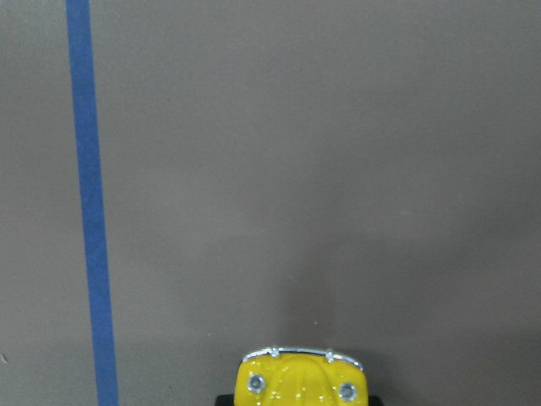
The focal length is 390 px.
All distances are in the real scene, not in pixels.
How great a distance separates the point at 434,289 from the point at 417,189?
0.046m

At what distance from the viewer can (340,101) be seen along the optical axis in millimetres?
167

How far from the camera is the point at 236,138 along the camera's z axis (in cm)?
17.0

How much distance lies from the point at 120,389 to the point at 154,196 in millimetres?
95

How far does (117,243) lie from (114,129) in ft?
0.166

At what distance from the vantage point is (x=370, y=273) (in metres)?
0.176

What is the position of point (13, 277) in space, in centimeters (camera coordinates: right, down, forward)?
(-11.9, 3.4, 18.1)

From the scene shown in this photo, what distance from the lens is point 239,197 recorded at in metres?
0.173

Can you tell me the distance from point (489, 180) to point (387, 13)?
0.083 metres

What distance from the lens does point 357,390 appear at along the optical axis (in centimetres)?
13.4

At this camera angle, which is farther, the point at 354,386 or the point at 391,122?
the point at 391,122

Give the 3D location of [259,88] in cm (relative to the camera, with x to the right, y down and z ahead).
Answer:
(-0.5, -4.9, 16.7)

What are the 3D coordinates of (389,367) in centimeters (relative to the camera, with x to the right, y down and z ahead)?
(5.5, 7.5, 18.1)

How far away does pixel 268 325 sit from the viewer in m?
0.180

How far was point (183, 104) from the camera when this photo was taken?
0.555 feet

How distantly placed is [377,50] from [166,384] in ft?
0.583

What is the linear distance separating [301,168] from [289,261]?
0.042m

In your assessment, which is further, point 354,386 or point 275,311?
point 275,311

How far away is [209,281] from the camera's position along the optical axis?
0.179 m

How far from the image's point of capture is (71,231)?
178 mm
